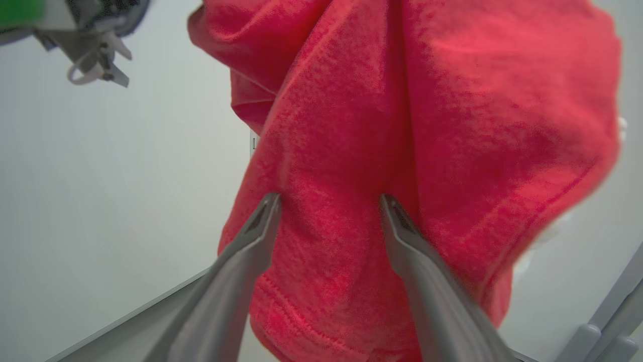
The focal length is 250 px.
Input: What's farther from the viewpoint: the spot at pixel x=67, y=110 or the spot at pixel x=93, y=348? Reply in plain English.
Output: The spot at pixel x=93, y=348, by depth.
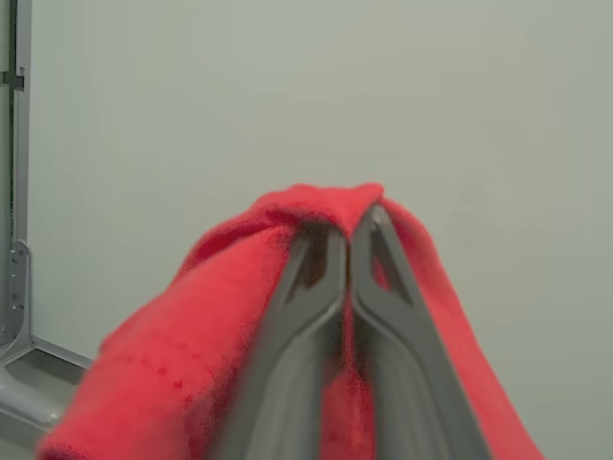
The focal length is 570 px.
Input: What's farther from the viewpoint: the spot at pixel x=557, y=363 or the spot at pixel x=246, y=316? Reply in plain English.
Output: The spot at pixel x=557, y=363, by depth.
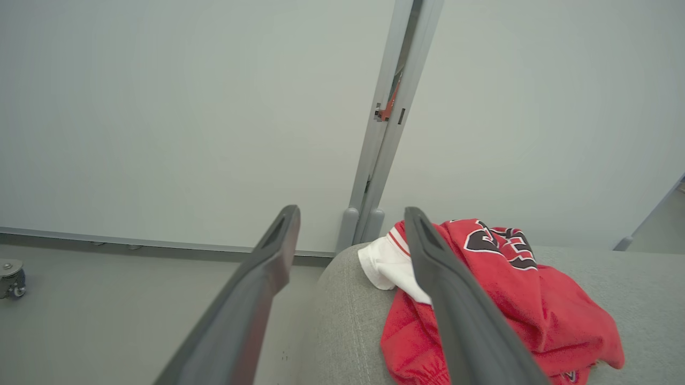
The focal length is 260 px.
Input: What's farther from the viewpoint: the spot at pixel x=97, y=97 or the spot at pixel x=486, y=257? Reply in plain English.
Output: The spot at pixel x=97, y=97, by depth.
